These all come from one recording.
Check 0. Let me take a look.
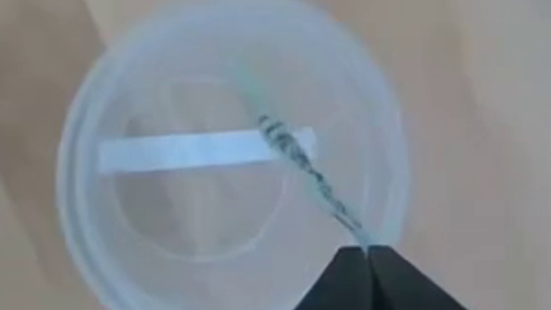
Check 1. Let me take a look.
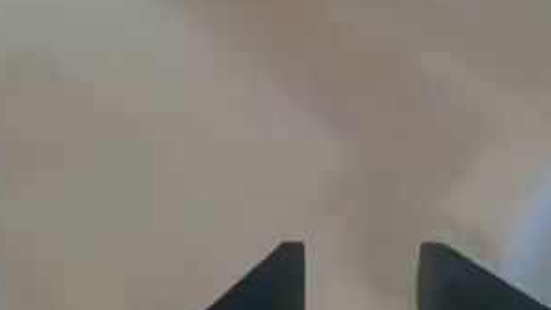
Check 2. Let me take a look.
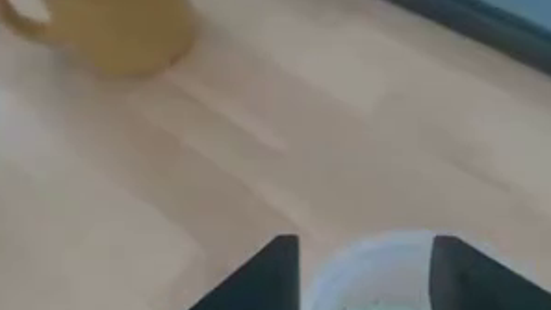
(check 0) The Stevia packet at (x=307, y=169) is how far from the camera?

9.1 inches.

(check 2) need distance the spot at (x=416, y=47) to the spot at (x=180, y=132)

I get 7.4 inches.

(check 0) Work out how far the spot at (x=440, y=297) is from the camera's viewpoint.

About 3.1 inches.

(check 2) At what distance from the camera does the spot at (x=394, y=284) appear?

The camera is 12.3 inches from the spot at (x=394, y=284).

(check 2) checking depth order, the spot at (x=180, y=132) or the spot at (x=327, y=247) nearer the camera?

The spot at (x=327, y=247) is nearer.

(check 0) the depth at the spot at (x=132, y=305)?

Approximately 8.2 inches.

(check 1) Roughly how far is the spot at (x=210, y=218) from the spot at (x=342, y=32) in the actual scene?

roughly 4.5 inches

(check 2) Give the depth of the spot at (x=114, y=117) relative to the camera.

Close to 17.6 inches.

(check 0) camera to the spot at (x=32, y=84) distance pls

Its depth is about 7.8 inches.

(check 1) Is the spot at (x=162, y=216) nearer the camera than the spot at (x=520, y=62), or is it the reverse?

The spot at (x=520, y=62).

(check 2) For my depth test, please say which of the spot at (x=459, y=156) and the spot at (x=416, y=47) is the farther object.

The spot at (x=416, y=47) is farther.

